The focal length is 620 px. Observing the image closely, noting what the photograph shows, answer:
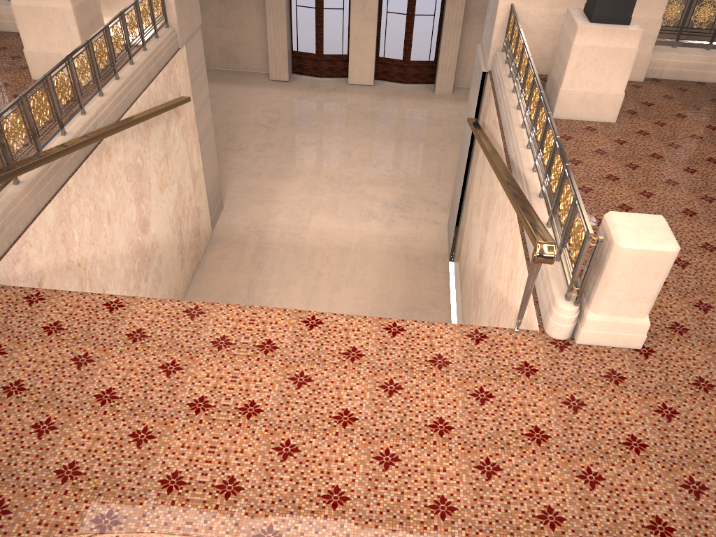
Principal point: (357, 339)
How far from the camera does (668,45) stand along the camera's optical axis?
1417cm

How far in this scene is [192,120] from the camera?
28.5 feet

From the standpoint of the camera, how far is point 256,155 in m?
12.2

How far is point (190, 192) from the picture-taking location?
29.1 ft

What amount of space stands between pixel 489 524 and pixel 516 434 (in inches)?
25.2

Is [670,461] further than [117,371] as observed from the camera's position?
No

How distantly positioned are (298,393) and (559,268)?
2085 millimetres

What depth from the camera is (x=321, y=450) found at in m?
3.48

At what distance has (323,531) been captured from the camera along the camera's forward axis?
3.12 m

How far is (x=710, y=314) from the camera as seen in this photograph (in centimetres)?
449

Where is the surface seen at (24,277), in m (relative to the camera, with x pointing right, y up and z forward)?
(-2.67, 0.49, 4.94)

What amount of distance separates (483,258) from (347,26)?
995 centimetres

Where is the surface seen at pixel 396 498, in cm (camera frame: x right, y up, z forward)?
(21, -85, 328)

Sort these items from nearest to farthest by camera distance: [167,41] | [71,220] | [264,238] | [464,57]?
1. [71,220]
2. [167,41]
3. [264,238]
4. [464,57]

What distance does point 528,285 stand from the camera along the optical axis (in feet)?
13.0

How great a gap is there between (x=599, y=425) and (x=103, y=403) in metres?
2.97

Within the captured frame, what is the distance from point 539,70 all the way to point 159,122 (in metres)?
4.78

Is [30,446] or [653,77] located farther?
[653,77]

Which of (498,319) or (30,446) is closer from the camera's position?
(30,446)

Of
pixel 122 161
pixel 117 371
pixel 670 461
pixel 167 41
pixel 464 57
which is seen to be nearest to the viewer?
pixel 670 461

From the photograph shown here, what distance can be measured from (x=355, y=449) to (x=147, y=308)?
6.08 ft

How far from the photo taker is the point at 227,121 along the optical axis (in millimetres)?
13254

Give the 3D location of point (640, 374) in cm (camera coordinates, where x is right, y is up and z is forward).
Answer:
(185, -23, 402)
